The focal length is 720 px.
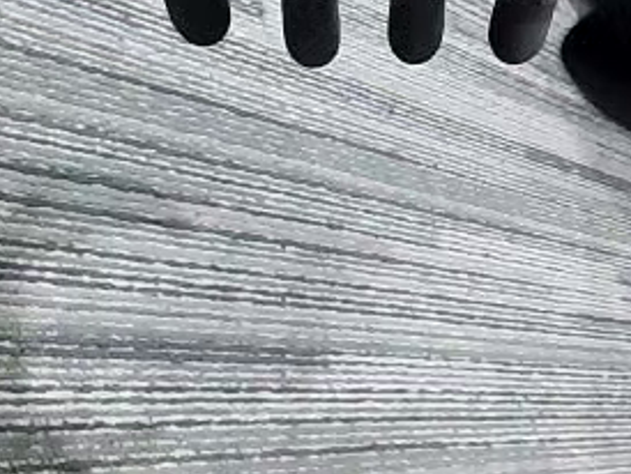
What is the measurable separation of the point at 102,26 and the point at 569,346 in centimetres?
41.3

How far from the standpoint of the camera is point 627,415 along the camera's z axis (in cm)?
58.7

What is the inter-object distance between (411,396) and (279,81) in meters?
0.212

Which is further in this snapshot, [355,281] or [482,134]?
[482,134]

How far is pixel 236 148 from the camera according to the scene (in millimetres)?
413

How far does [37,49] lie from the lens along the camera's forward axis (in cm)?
35.3

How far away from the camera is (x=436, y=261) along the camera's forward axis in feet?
1.620

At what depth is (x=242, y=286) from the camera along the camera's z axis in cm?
39.3

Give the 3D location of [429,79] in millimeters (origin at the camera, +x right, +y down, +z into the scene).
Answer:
(88, -122, 544)

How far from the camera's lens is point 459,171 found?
0.535 metres

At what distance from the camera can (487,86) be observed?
59.0cm

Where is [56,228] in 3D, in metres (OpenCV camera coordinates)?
(-0.118, -0.004, 0.338)

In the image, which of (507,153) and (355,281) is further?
(507,153)

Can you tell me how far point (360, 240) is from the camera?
0.454 m

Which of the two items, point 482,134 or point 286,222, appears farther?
point 482,134

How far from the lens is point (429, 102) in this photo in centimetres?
53.5

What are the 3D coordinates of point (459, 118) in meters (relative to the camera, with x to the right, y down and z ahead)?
(0.113, -0.093, 0.553)

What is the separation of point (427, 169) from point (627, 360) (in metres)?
0.261

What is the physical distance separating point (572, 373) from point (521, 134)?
201mm

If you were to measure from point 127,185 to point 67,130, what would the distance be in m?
0.038

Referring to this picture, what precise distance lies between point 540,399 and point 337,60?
28.3 centimetres
